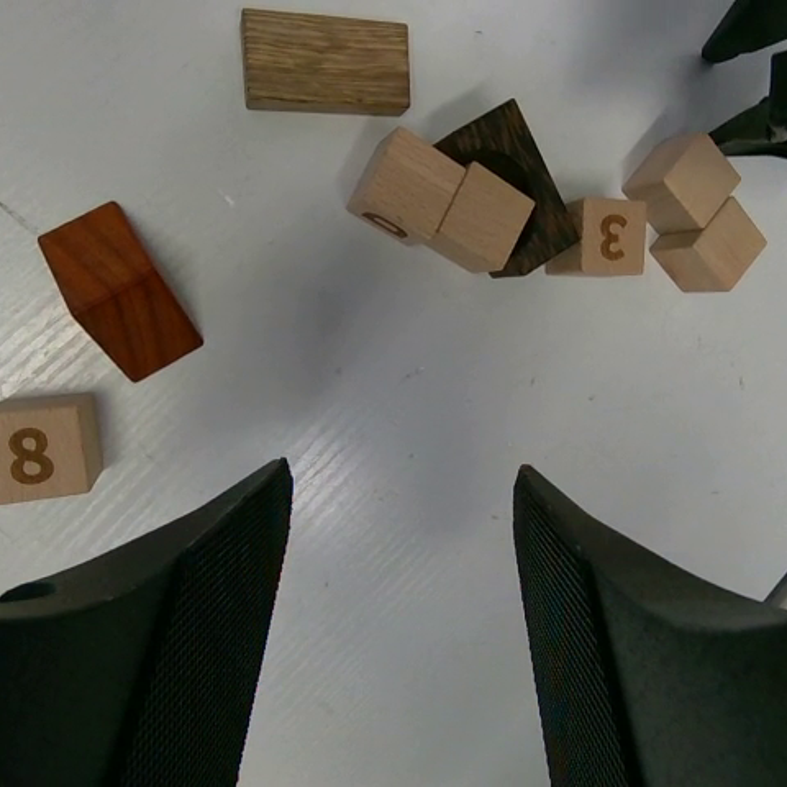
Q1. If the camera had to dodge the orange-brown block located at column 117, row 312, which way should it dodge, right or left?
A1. right

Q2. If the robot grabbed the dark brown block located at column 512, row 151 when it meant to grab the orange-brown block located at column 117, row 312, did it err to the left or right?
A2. right

